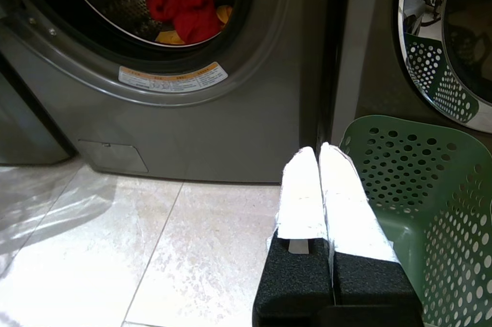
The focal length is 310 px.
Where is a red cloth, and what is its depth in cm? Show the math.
Location: (186, 10)
Edge pixels: (154, 19), (218, 19)
Span in pixels = 218 - 154 = 64 px
Real span: about 14.9 cm
Depth = focal length * real span / span in pixels = 310 * 14.9 / 64 = 72.2 cm
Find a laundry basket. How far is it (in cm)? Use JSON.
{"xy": [432, 182], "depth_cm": 69.5}
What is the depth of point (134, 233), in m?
0.800
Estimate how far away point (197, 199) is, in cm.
86.8
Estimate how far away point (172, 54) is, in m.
0.677
